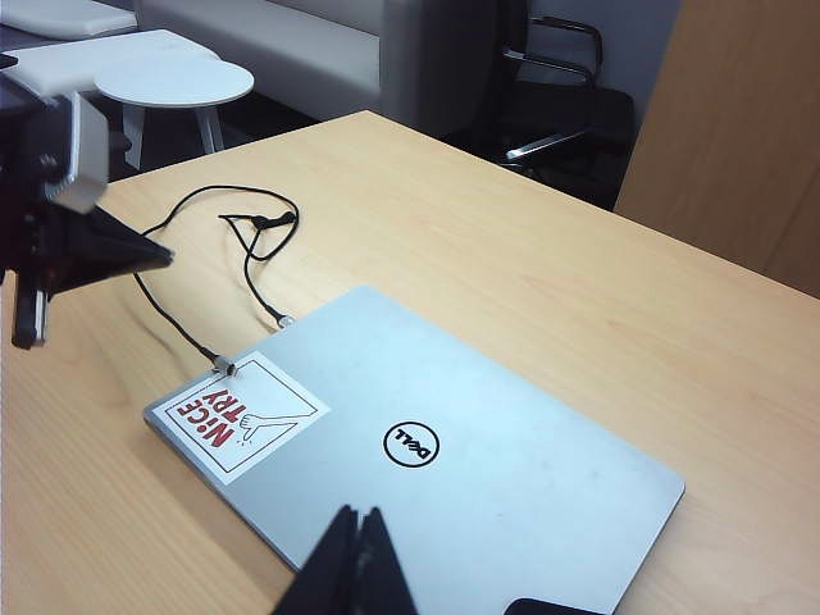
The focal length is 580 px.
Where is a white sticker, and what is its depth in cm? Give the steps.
Position in the image: (235, 419)
Edges: (187, 449), (287, 377)
Size in the image = √((287 − 187)² + (449 − 377)²) = 123 px
Actual size ≈ 8.9 cm
Depth = focal length × actual size / size in the image = 580 × 8.9 / 123 = 42.0 cm
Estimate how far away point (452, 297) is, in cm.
59.5
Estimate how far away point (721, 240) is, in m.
1.85
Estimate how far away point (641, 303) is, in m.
0.62
